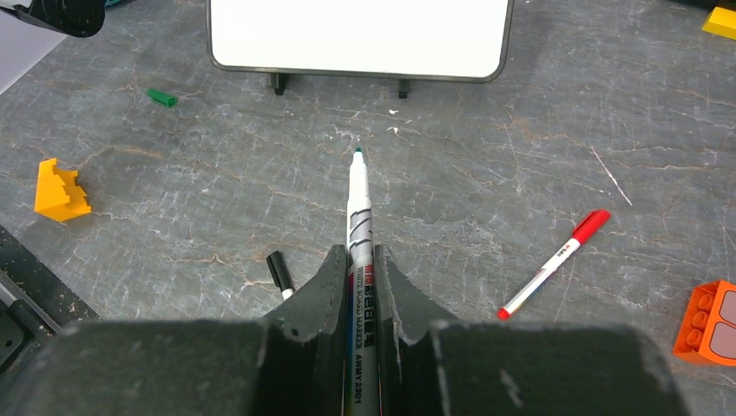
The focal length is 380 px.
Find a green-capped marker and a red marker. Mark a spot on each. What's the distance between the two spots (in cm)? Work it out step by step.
Green-capped marker: pixel (167, 100), depth ≈ 46.7 cm
Red marker: pixel (596, 218), depth ≈ 33.8 cm
Offset in the image plane ≈ 48.2 cm
Depth offset = 46.7 - 33.8 = 12.9 cm
Distance = sqrt(offset in the image plane^2 + depth offset^2) = sqrt(48.2^2 + 12.9^2) = 49.9 cm
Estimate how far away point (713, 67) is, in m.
0.398
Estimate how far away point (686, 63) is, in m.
0.404
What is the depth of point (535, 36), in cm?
44.4
